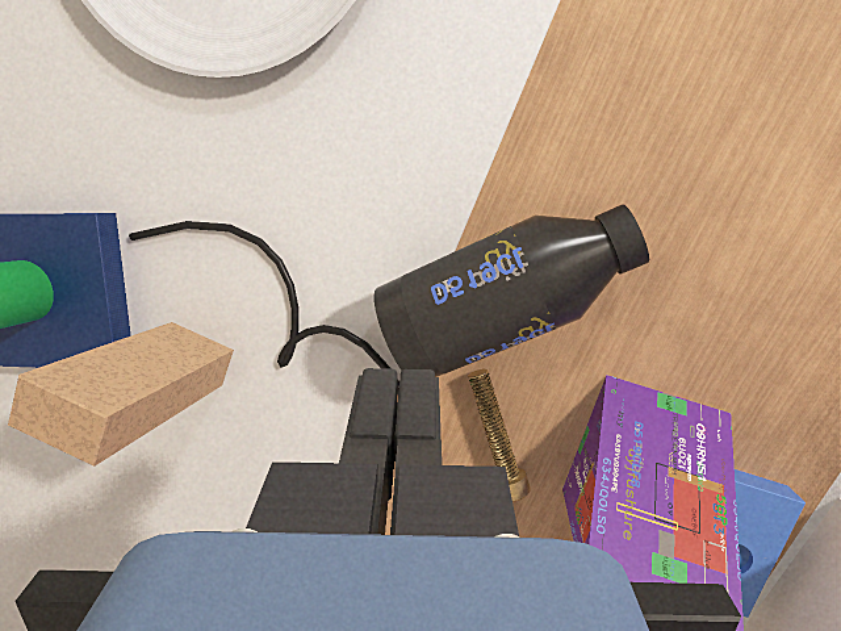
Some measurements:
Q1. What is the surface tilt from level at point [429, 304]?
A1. 24 degrees

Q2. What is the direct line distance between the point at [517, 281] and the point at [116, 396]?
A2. 7 inches

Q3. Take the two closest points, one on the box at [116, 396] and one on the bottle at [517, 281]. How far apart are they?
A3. 4 inches

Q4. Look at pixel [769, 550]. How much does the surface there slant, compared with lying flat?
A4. 0 degrees

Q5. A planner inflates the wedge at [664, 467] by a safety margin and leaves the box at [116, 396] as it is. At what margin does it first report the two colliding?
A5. 8 inches

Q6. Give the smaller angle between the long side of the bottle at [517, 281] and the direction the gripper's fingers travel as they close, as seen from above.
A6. 26 degrees

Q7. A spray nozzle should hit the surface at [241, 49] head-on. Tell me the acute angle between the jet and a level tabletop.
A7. 69 degrees

